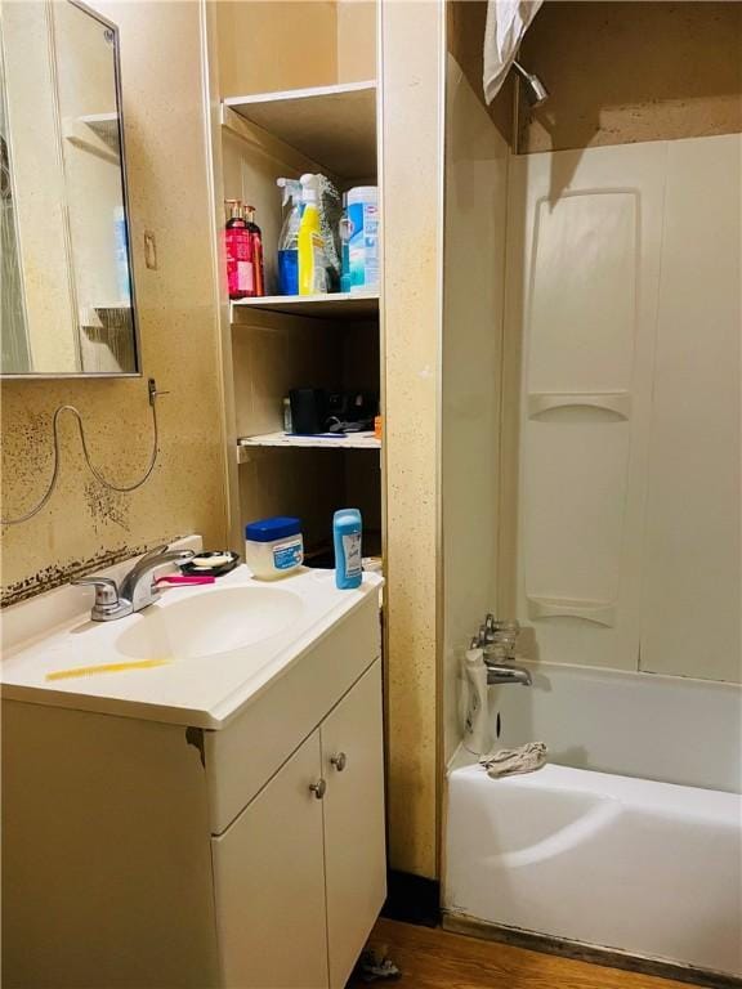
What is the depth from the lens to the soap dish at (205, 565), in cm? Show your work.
Opposite edges: (180, 564), (238, 564)
Real span across the line of sight ≈ 12.0 cm
Apparent span = 238 − 180 = 58 px
Focal length ≈ 700 px
Distance from the camera = focal length × real span / apparent span = 700 × 12.0 / 58 = 144.8 cm
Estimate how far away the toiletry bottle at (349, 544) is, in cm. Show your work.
Opposite edges: (347, 508), (347, 589)
Real span across the line of sight ≈ 15.7 cm
Apparent span = 589 − 508 = 81 px
Distance from the camera = focal length × real span / apparent span = 700 × 15.7 / 81 = 135.7 cm
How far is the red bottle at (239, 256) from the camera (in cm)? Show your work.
Opposite edges: (235, 200), (242, 297)
Real span across the line of sight ≈ 22.7 cm
Apparent span = √((242 − 235)² + (297 − 200)²) = 97 px
Distance from the camera = focal length × real span / apparent span = 700 × 22.7 / 97 = 163.8 cm
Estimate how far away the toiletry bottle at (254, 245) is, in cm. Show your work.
Opposite edges: (251, 205), (261, 296)
Real span across the line of sight ≈ 21.5 cm
Apparent span = √((261 − 251)² + (296 − 205)²) = 92 px
Distance from the camera = focal length × real span / apparent span = 700 × 21.5 / 92 = 163.6 cm
